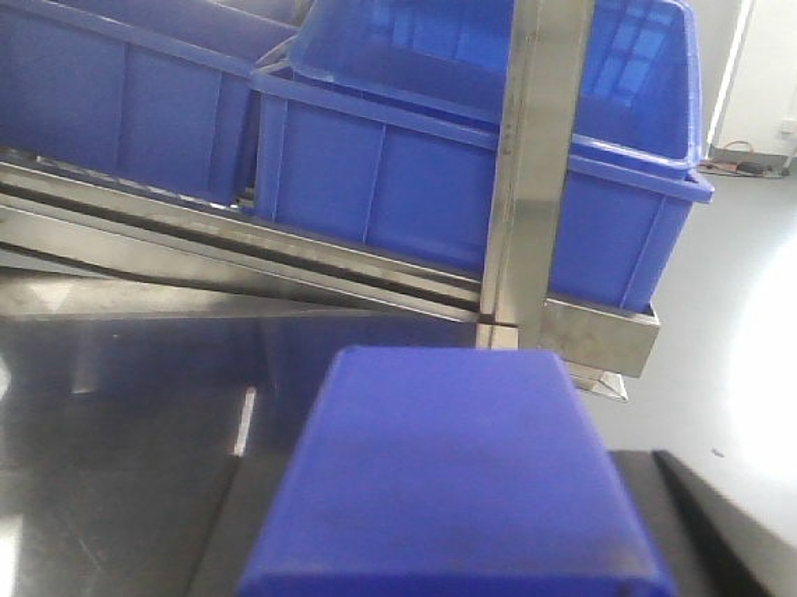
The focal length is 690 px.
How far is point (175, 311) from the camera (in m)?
0.65
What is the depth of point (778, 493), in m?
1.57
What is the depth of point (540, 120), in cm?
59.6
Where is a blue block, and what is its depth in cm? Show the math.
Pixel: (454, 526)
Endpoints: (271, 509), (632, 509)
Size in pixels = 632 - 271 = 361 px
Real size ≈ 3.9 cm
Depth = focal length × real size / size in pixels = 690 × 3.9 / 361 = 7.5 cm
